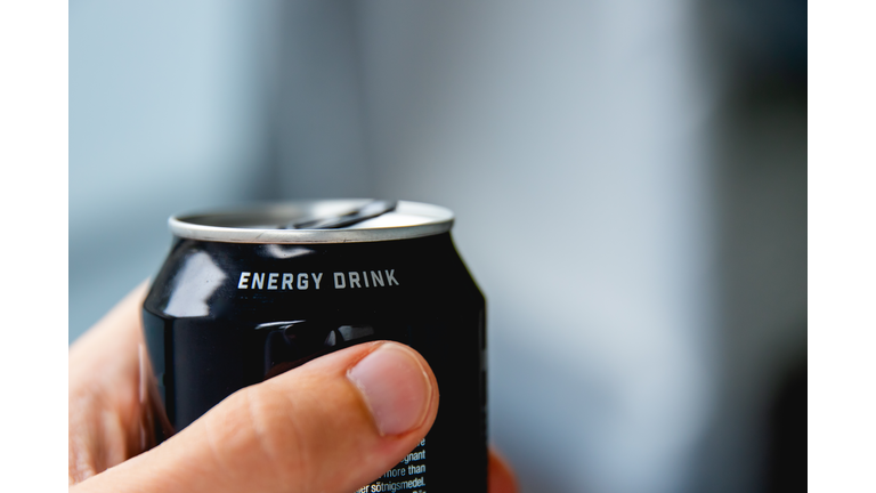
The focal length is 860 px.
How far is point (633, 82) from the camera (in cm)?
23.3
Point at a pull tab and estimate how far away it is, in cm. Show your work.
Position in the image: (346, 218)
Edges: (281, 228), (397, 203)
Size in pixels = √((397 - 281)² + (228 - 203)²) = 119 px
Physical size ≈ 2.4 cm
Distance = focal length × physical size / size in pixels = 860 × 2.4 / 119 = 17.3 cm
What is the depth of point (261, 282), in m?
0.142
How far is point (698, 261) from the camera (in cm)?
23.0
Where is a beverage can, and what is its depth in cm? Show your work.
Position in the image: (321, 309)
Edges: (156, 275), (485, 354)
Size in pixels = √((485 - 156)² + (354 - 275)²) = 338 px
Physical size ≈ 5.7 cm
Distance = focal length × physical size / size in pixels = 860 × 5.7 / 338 = 14.5 cm
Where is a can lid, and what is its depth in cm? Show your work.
Position in the image: (316, 221)
Edges: (170, 226), (451, 217)
Size in pixels = √((451 - 170)² + (226 - 217)²) = 281 px
Physical size ≈ 5.6 cm
Distance = focal length × physical size / size in pixels = 860 × 5.6 / 281 = 17.1 cm
